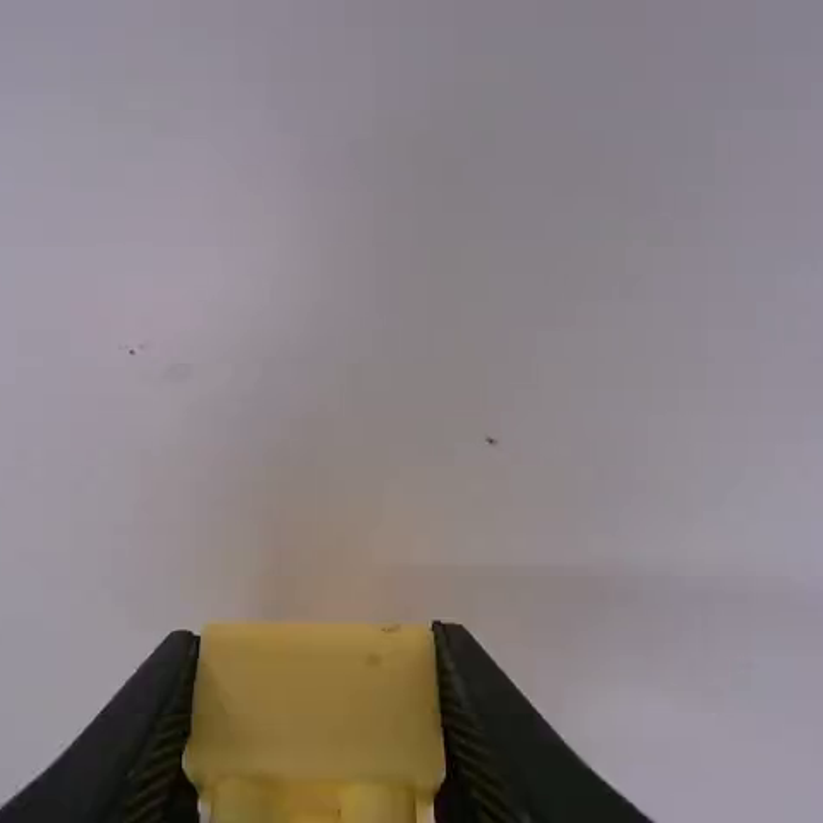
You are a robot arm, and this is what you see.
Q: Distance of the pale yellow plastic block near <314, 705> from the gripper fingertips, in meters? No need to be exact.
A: roughly 0.01 m
